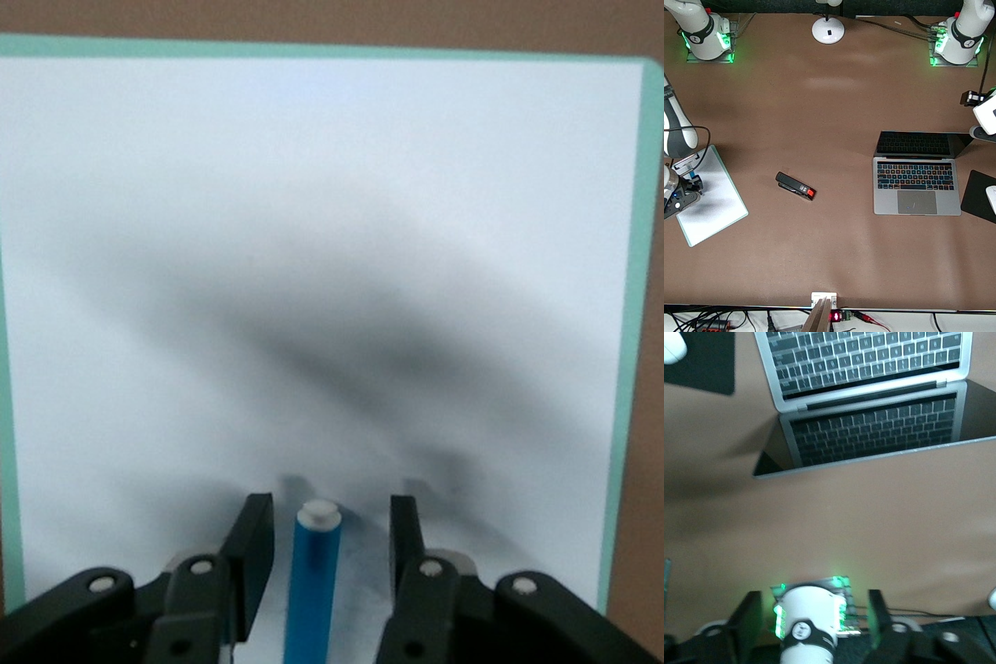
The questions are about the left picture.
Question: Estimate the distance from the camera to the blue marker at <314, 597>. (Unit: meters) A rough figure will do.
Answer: 0.18 m

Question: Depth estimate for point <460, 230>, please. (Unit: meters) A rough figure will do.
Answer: 0.17 m

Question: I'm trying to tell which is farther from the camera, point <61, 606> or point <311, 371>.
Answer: point <311, 371>

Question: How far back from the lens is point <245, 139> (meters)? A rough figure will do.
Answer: 0.18 m

